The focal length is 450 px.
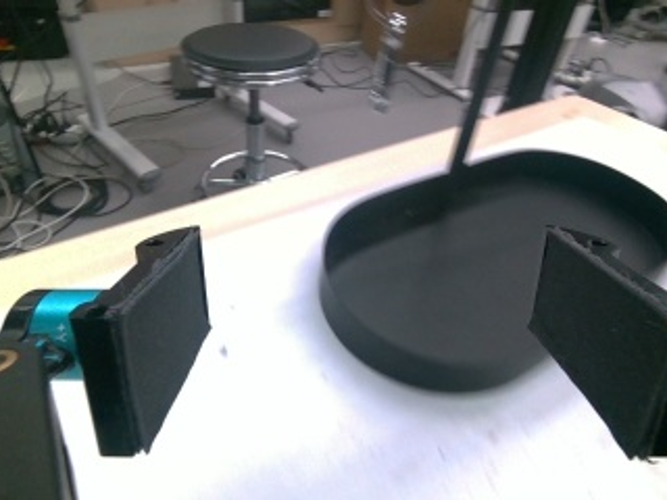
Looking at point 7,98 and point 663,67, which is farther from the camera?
point 663,67

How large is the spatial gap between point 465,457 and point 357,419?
5.6 cm

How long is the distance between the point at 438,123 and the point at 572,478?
195.9 centimetres

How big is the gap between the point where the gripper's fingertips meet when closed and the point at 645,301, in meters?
0.058

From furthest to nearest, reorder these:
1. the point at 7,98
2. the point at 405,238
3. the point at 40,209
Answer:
1. the point at 40,209
2. the point at 7,98
3. the point at 405,238

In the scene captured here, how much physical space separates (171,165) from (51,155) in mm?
415

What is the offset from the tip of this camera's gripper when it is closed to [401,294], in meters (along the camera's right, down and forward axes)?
(0.036, 0.022, 0.187)

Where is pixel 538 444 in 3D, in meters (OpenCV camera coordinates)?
(0.105, 0.099, 0.230)

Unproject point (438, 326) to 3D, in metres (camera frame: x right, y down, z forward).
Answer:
(0.066, 0.048, 0.284)

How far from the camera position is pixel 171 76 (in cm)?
200.8

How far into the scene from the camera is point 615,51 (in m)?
3.102

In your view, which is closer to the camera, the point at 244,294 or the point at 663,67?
the point at 244,294

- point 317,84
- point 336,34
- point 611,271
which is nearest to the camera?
point 611,271

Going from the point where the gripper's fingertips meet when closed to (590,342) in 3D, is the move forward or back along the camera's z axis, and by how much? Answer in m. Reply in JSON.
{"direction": "back", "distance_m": 0.026}

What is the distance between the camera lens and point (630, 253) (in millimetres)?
359

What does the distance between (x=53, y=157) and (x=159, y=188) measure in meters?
0.423

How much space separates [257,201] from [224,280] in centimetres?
11.4

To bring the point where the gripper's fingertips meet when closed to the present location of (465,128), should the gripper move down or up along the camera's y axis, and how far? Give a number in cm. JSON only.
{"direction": "up", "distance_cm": 9.4}

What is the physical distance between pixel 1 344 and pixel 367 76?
2.530 meters

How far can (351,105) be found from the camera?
2098mm

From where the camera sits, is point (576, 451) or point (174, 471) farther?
point (576, 451)

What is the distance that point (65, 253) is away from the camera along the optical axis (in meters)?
0.329

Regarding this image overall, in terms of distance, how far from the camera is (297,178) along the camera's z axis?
0.431 metres

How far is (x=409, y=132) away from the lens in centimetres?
194.4

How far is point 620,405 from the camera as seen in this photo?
0.079m

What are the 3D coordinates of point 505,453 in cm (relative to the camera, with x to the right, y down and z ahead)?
(8.6, 10.2, 22.6)

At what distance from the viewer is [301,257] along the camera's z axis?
322 mm
